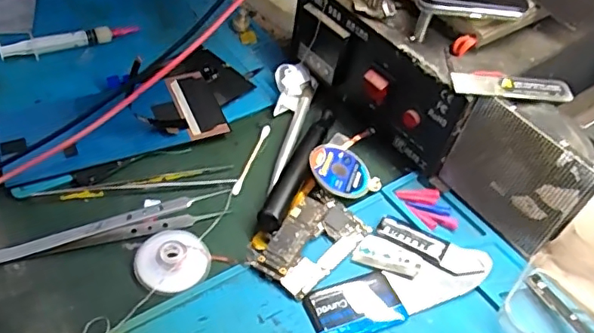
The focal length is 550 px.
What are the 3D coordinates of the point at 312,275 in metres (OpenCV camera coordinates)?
(0.009, 0.066, 0.338)

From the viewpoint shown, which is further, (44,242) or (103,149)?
(103,149)

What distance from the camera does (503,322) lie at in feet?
1.078

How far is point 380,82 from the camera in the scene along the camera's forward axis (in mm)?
391

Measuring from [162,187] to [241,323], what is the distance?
0.113m

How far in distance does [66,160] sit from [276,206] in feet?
0.497

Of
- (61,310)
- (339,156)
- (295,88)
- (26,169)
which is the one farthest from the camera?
(295,88)

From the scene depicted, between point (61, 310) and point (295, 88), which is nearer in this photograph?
point (61, 310)

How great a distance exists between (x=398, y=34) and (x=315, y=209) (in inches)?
5.16

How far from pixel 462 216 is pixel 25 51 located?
362 millimetres

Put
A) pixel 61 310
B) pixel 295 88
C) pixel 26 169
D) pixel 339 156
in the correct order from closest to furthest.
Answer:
1. pixel 61 310
2. pixel 26 169
3. pixel 339 156
4. pixel 295 88

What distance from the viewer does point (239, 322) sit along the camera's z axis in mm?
314

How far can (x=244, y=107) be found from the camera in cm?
43.7

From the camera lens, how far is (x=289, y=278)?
13.14 inches

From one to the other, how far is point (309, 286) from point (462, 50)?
0.181m

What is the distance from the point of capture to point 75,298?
317 mm

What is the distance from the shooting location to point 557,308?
33.7 centimetres

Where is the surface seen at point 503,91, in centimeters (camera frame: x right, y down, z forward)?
(12.2, -4.5, 34.0)

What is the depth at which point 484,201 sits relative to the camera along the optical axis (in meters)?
0.382

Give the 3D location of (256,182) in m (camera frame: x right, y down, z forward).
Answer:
(-0.029, 0.011, 0.388)

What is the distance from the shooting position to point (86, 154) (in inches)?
14.90

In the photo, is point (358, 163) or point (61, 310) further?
point (358, 163)

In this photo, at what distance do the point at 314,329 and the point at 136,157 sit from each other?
17.3 cm
